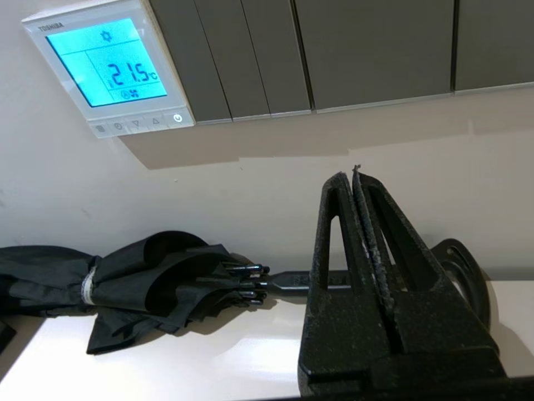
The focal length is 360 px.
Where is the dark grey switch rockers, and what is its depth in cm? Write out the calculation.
Position in the image: (258, 56)
Opposite edges: (256, 58), (299, 50)
Apparent span = sqrt((299 - 256)**2 + (58 - 50)**2) = 44 px
Physical span ~ 2.7 cm
Distance = focal length * physical span / apparent span = 360 * 2.7 / 44 = 22.1 cm
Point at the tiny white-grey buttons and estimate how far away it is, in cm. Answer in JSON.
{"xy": [136, 123], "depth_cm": 26.2}
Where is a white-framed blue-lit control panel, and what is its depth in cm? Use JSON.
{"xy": [107, 66], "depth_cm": 23.5}
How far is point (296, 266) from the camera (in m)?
0.371
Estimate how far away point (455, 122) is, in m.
0.240
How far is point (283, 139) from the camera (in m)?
0.273
